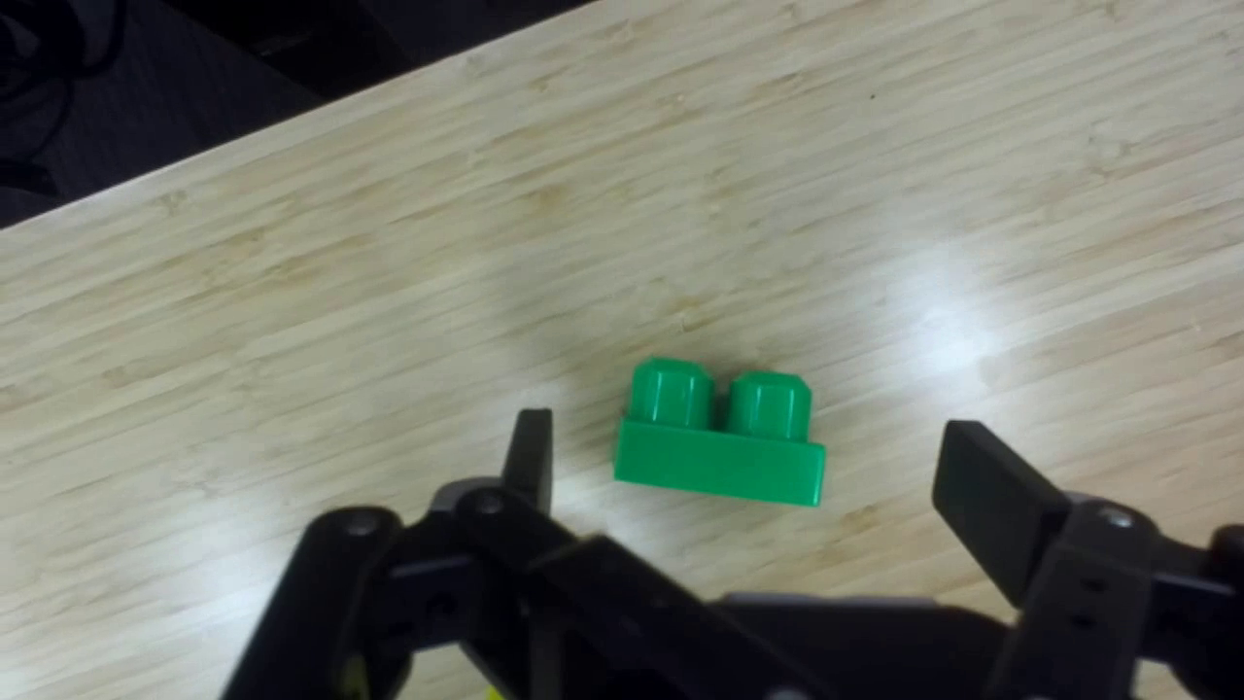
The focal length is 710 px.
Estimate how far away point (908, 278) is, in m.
0.254
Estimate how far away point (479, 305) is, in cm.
25.2
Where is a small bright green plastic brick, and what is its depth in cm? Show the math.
Position in the image: (744, 460)
Opposite edges: (625, 417), (806, 441)
Size in the image = √((806 − 625)² + (441 − 417)²) = 183 px
Physical size ≈ 6.0 cm
Distance = focal length × physical size / size in the image = 710 × 6.0 / 183 = 23.3 cm
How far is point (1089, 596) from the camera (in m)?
0.089
